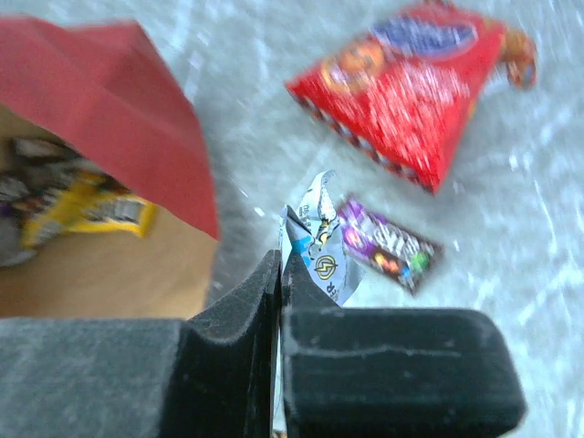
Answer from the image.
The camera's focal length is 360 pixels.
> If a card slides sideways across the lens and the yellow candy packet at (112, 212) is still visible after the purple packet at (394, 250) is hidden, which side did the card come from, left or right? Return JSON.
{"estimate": "right"}
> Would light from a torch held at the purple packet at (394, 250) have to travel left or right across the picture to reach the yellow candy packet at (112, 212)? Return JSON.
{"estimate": "left"}
